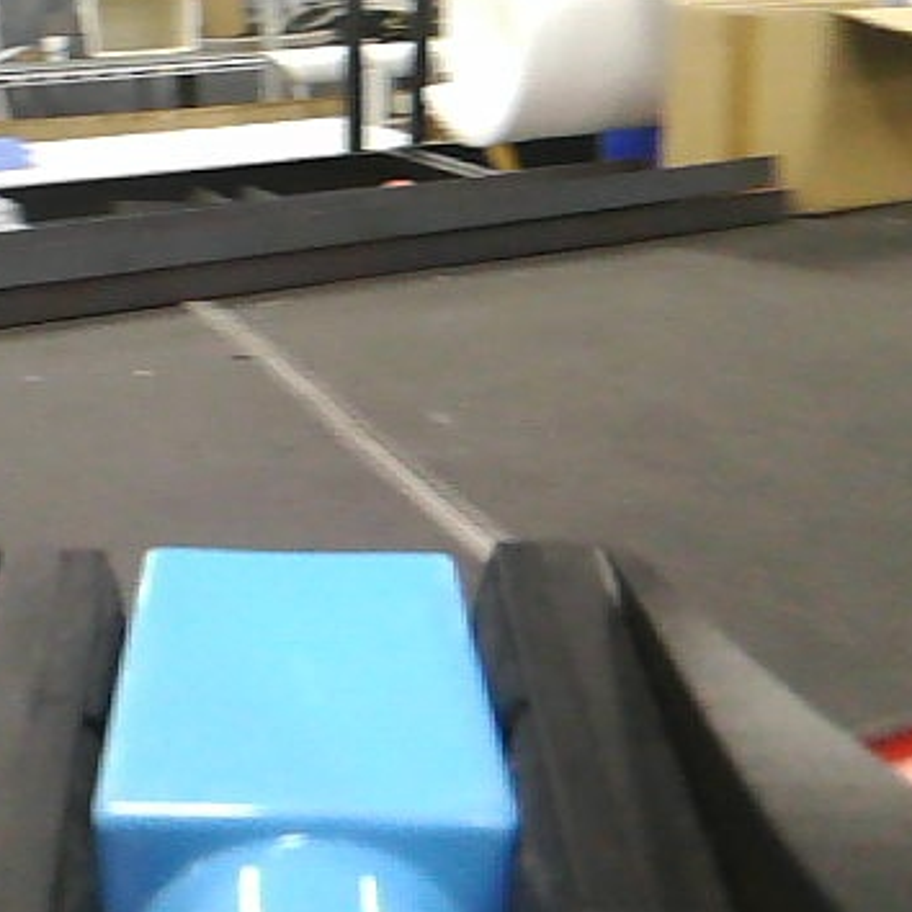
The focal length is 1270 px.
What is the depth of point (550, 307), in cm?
121.8
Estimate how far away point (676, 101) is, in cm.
166.3
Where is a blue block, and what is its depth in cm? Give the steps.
Location: (302, 720)
Edges: (104, 750), (503, 750)
Span in the image = 503 − 104 = 399 px
True span ≈ 2.8 cm
Distance from the camera = focal length × true span ÷ span in the image = 1270 × 2.8 ÷ 399 = 8.9 cm
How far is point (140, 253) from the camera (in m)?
1.264
